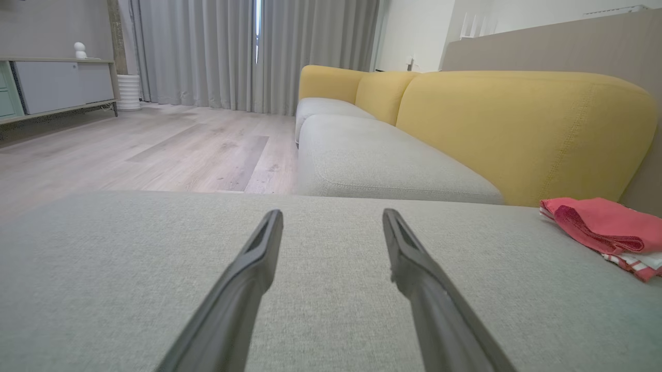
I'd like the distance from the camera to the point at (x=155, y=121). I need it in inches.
Its depth is about 92.5 in.
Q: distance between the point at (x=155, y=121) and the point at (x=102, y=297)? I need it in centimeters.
Close to 273.8 cm.
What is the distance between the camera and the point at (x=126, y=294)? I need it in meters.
Roughly 0.202 m.
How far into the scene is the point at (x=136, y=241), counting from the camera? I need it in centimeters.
Somewhere near 26.5 cm.
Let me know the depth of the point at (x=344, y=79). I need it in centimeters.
Depth: 258.8 cm.
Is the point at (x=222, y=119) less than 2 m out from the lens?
no
